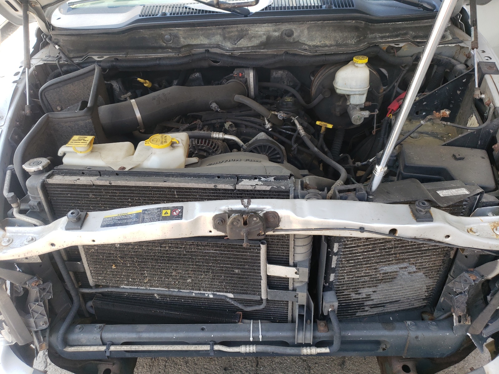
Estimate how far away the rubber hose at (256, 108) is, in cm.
121.5
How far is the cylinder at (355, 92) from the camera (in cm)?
131.5
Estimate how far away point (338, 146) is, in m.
1.506
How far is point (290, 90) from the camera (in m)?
1.397
